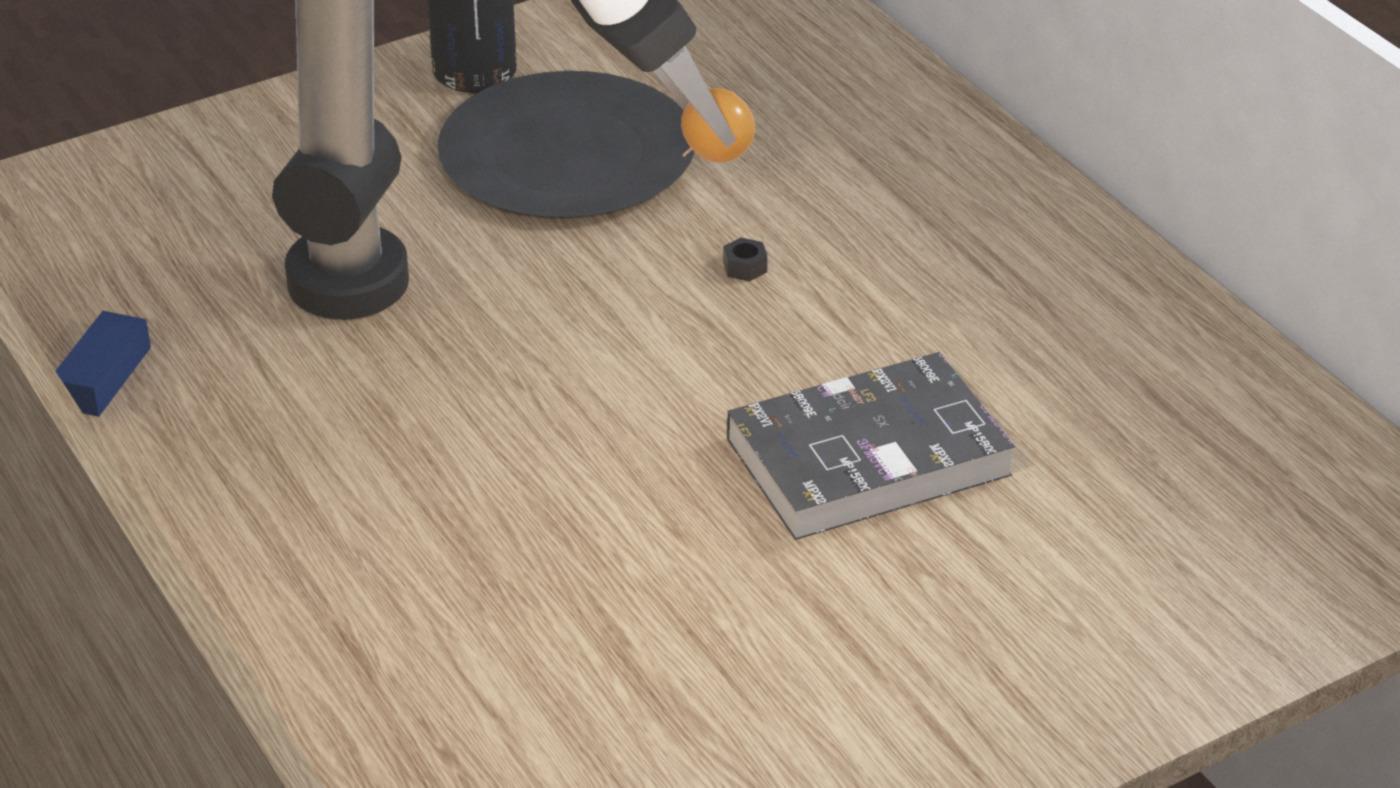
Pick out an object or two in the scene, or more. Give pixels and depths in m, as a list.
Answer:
- nut (745, 259): 2.484 m
- plate (565, 143): 2.661 m

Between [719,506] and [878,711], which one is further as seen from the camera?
[719,506]

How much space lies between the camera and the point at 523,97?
2.713m

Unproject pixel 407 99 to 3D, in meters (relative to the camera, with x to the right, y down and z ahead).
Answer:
(-0.303, -0.305, 2.729)

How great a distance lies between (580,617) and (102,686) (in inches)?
15.14

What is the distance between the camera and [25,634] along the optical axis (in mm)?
2272

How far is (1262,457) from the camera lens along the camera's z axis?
2.298 m

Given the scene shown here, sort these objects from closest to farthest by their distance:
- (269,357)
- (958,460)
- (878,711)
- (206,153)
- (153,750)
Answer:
(153,750), (878,711), (958,460), (269,357), (206,153)

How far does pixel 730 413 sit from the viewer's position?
2290 mm

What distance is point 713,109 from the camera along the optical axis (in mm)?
2180

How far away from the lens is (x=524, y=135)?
105.18 inches

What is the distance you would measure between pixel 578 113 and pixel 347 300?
397 millimetres

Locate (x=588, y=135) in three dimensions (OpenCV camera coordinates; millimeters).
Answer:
(-113, -262, 2672)

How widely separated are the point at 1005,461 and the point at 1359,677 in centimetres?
35.3

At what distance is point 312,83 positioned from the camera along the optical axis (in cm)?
230.4

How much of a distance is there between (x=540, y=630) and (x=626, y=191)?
0.600m

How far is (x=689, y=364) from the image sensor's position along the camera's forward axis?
2.395m

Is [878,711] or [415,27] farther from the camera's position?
[415,27]
